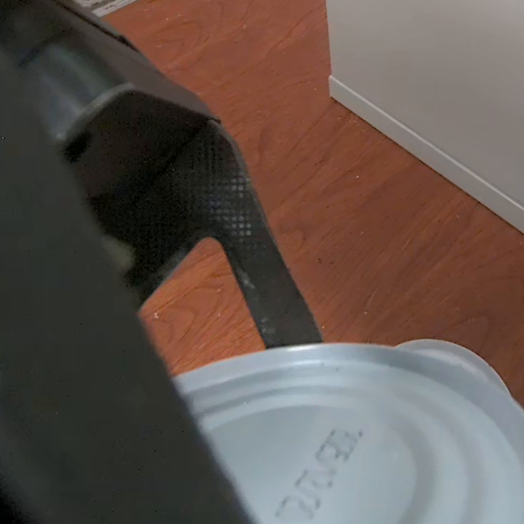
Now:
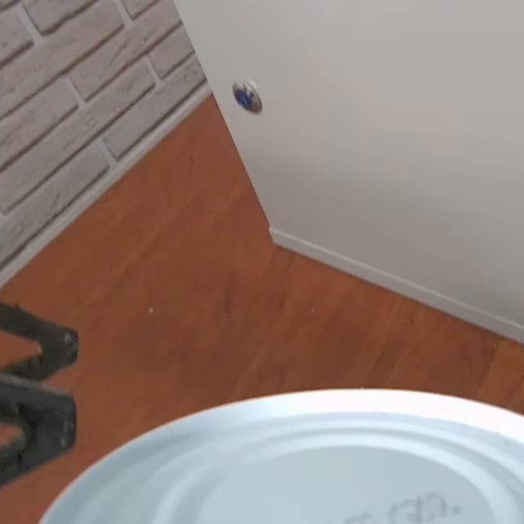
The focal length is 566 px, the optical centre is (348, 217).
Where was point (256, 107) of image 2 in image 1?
out of view
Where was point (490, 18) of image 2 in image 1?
out of view
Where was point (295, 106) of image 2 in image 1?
out of view
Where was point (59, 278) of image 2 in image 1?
hidden
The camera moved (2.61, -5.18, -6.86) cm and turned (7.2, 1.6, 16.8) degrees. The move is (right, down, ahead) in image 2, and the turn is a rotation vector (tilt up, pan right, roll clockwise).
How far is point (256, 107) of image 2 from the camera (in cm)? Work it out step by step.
Match in image 1: out of view, so can't triangulate
Depth by eye: about 43.1 cm
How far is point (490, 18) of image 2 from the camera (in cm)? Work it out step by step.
Match in image 1: out of view, so can't triangulate
Depth by eye: about 27.1 cm
